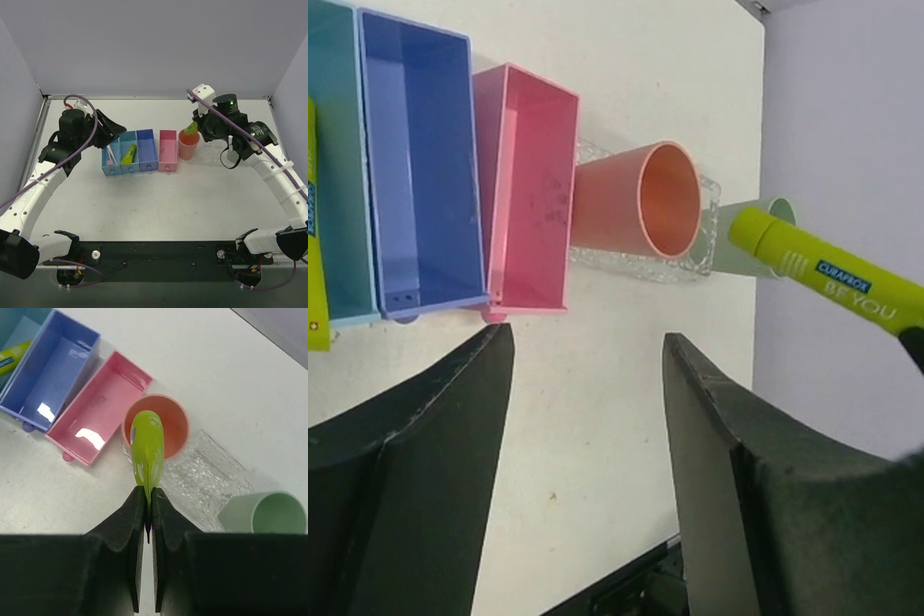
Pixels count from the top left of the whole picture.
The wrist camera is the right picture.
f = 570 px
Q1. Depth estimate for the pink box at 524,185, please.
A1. 18.0 inches or so.

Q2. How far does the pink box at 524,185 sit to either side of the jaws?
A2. I'd say 2.5 inches left.

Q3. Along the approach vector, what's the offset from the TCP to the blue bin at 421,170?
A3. It's 8.7 inches.

